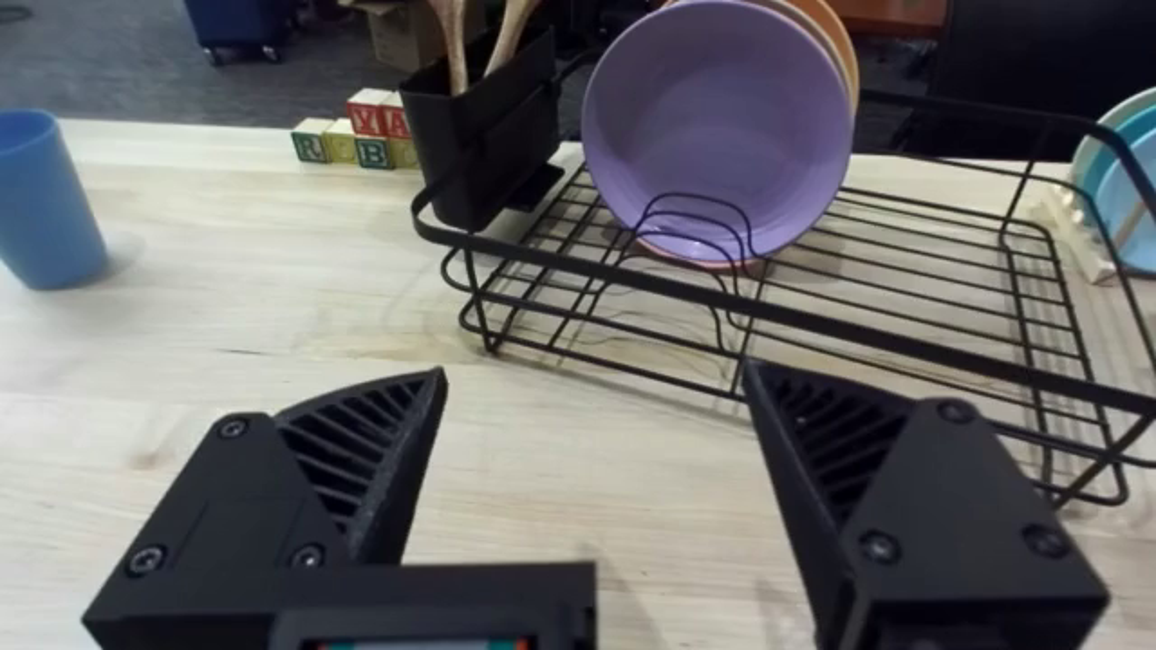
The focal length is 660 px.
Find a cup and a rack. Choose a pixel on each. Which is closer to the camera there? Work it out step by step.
Cup: pixel (46, 199), depth ≈ 42.3 cm
Rack: pixel (761, 307), depth ≈ 30.7 cm
Compare the depths: 30.7 < 42.3
Answer: rack
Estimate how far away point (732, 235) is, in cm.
46.9
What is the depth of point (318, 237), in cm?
51.5
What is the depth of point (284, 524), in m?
0.118
